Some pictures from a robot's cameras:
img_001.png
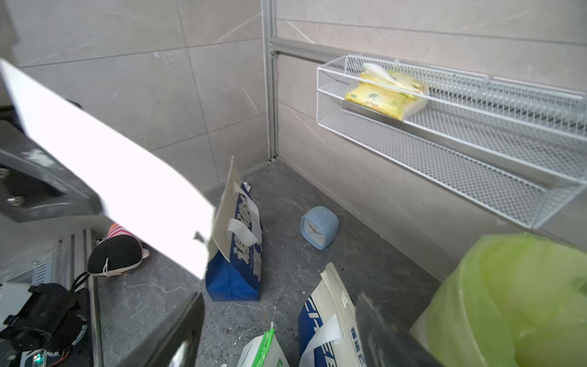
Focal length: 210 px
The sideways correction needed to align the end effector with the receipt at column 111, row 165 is 0.089 m left.
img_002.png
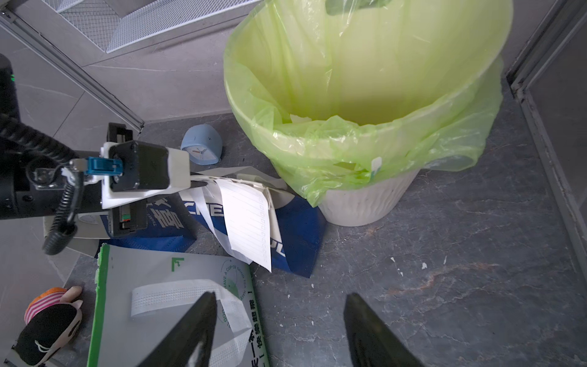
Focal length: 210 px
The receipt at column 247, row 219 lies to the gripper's left.
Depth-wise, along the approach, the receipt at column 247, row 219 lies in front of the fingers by 0.147 m.
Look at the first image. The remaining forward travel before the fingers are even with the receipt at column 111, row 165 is 0.035 m.
